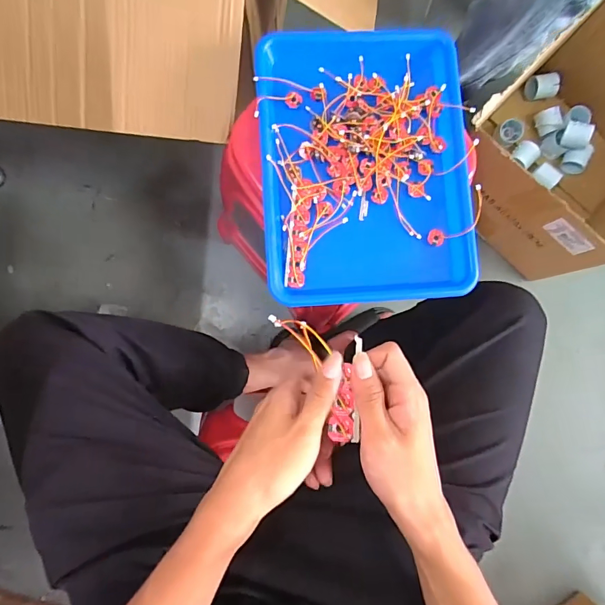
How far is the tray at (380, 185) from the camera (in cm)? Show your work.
Opposite edges: (366, 31), (366, 302)
True size ≈ 34.0 cm
Size in the image = 302 − 31 = 271 px
Focal length ≈ 420 px
Distance from the camera = focal length × true size / size in the image = 420 × 34.0 / 271 = 52.7 cm
